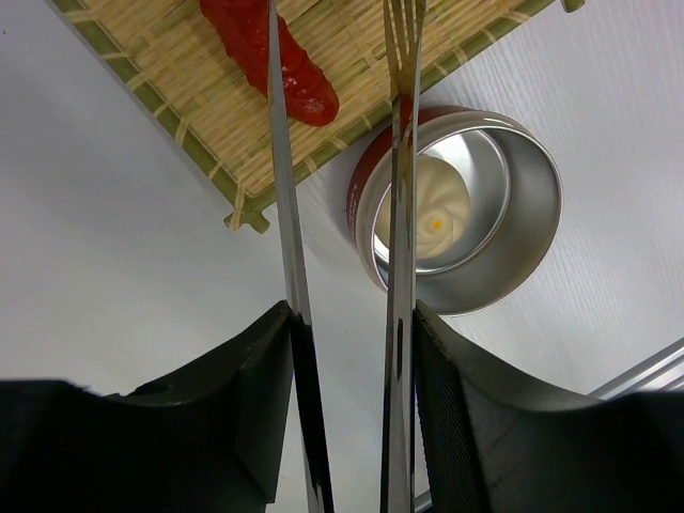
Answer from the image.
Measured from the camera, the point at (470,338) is 332 millimetres away.
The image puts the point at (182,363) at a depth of 286 millimetres.
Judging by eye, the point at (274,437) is 111 millimetres from the camera.
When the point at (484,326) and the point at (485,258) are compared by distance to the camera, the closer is the point at (485,258).
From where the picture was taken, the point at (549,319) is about 342 millimetres away.
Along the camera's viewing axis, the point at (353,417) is 346 millimetres out.
